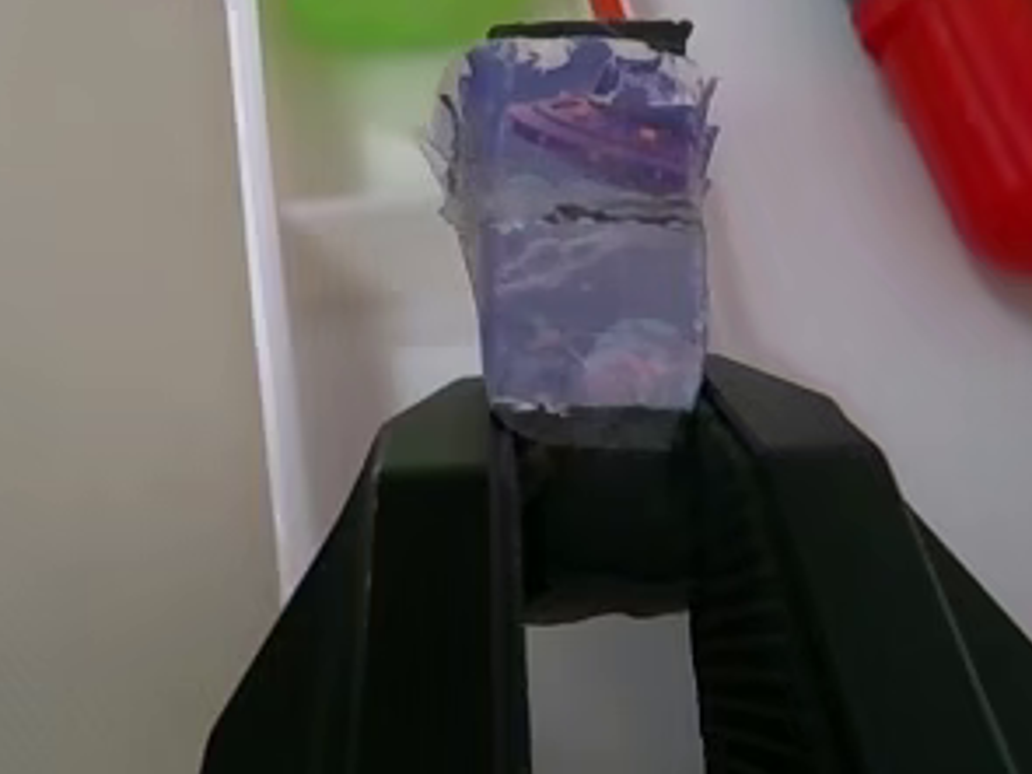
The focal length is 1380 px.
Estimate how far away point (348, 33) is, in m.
0.140
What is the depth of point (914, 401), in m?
0.137
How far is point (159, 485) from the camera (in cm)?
13.2
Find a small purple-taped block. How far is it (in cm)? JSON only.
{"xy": [589, 222], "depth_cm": 9.2}
